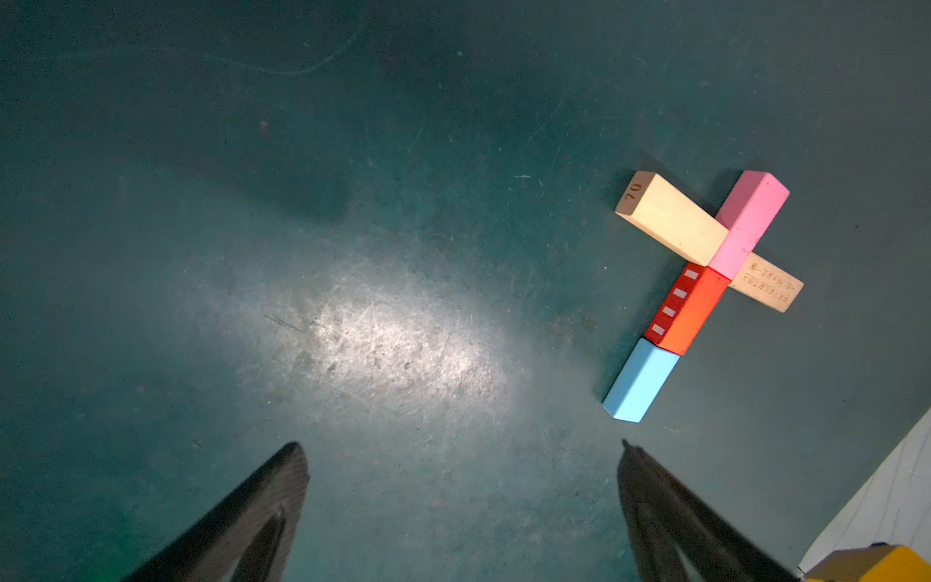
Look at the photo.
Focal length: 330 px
distance, fingertips to the tan wooden block at x=654, y=207:
160 millimeters
the light blue block at x=651, y=362 ahead of fingertips along the tool axis:
111 millimeters
lateral correction for the pink block at x=754, y=201:
right 173 millimeters
